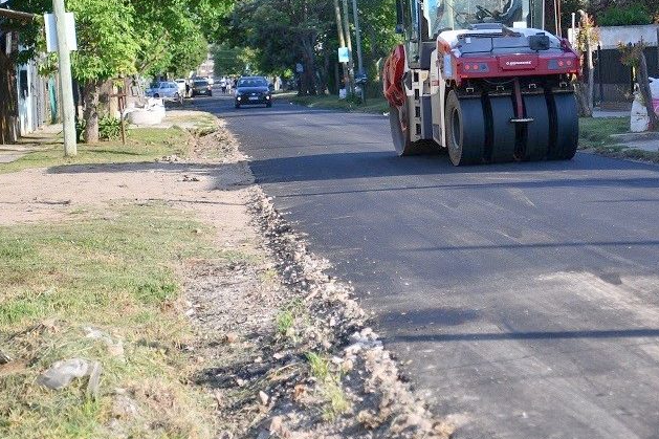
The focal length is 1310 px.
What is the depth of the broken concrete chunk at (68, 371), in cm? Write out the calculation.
Edge pixels: (40, 384), (88, 361)
Real size ≈ 27.1 cm
Size in the image = √((88 - 40)² + (384 - 361)²) = 53 px
Distance = focal length · real size / size in the image = 1310 · 27.1 / 53 = 669.8 cm
